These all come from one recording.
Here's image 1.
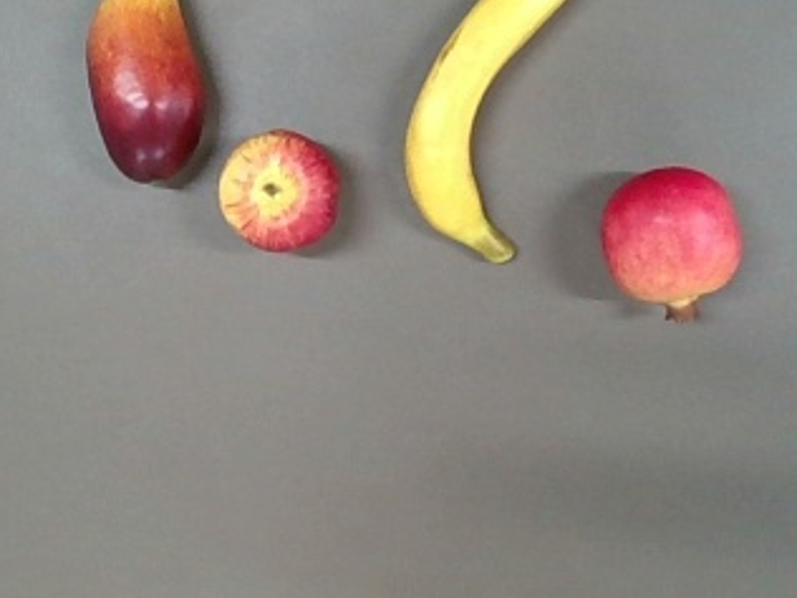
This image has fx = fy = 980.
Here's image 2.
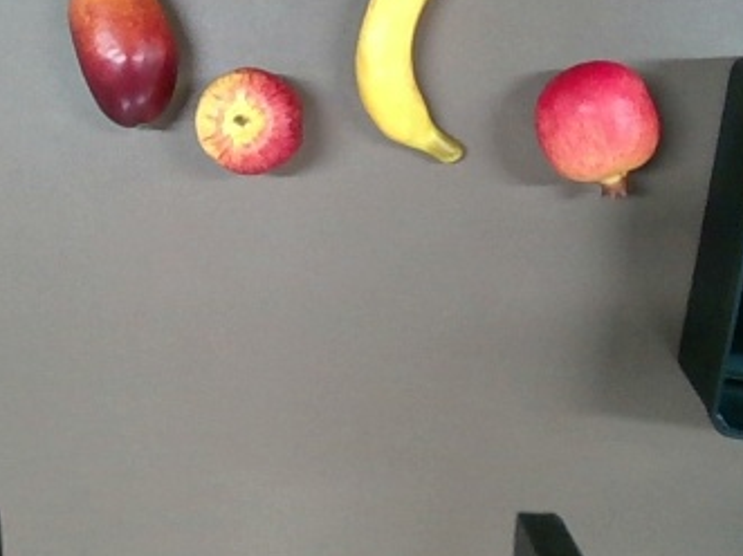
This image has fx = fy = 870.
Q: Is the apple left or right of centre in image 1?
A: left
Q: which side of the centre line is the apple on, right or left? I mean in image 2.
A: left
